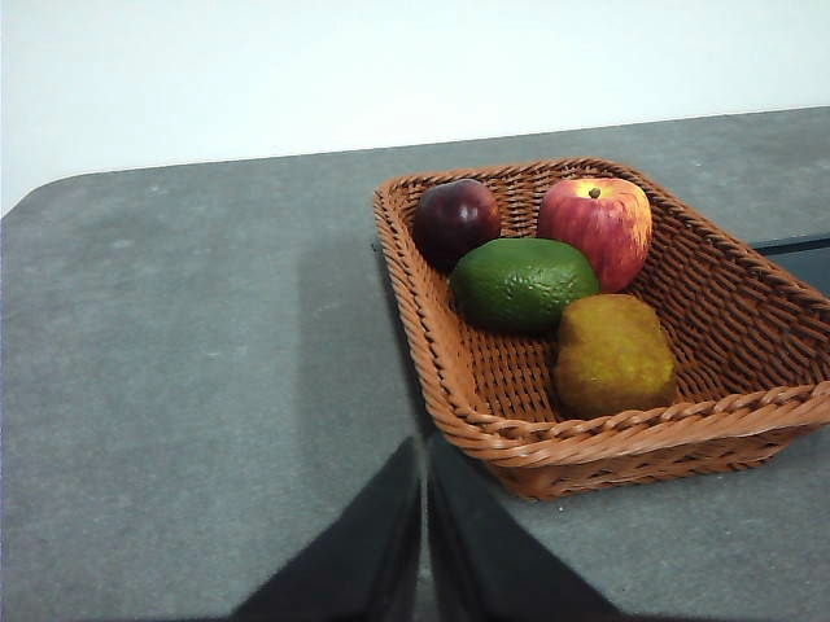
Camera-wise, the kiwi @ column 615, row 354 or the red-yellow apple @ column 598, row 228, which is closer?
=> the kiwi
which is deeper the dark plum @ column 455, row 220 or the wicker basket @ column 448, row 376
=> the dark plum
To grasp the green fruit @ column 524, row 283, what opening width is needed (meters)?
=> 0.06 meters
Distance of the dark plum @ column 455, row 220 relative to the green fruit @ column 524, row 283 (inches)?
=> 3 inches
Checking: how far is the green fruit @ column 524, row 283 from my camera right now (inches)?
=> 12 inches
